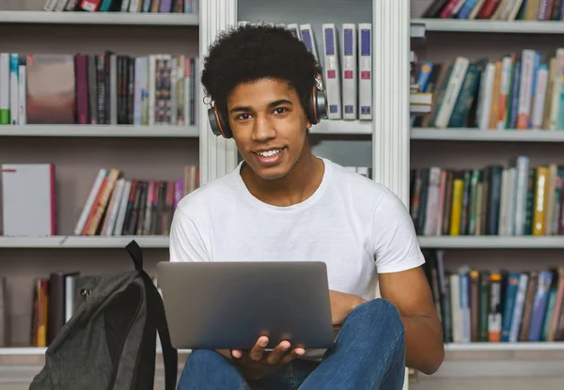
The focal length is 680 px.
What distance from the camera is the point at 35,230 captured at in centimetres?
227

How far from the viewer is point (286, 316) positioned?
40.9 inches

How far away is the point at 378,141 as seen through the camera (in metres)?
2.06

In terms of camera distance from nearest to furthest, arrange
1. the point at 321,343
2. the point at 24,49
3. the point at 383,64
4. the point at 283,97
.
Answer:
the point at 321,343
the point at 283,97
the point at 383,64
the point at 24,49

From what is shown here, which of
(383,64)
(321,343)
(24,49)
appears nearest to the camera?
(321,343)

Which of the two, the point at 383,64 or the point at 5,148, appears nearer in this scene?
the point at 383,64

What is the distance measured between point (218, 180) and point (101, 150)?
1.20 metres

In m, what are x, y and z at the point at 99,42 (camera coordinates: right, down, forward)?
(-0.66, -0.55, 2.46)

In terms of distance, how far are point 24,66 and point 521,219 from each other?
1.75 meters

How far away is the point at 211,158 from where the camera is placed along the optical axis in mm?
2029

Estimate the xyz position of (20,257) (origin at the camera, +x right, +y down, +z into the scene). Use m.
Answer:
(-0.95, 0.23, 2.48)

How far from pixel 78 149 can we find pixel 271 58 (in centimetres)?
138

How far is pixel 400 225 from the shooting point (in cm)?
133

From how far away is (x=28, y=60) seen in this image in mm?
2229

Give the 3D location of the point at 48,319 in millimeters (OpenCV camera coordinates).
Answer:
(-789, 419, 2299)

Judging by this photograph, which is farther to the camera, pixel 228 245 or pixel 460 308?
pixel 460 308

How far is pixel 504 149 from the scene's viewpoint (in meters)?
2.55

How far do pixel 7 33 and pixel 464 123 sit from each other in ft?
5.38

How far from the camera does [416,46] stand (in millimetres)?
2490

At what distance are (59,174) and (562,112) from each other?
5.85ft

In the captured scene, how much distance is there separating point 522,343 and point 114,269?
1460 millimetres

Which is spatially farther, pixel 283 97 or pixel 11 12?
pixel 11 12

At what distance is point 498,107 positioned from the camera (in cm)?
231
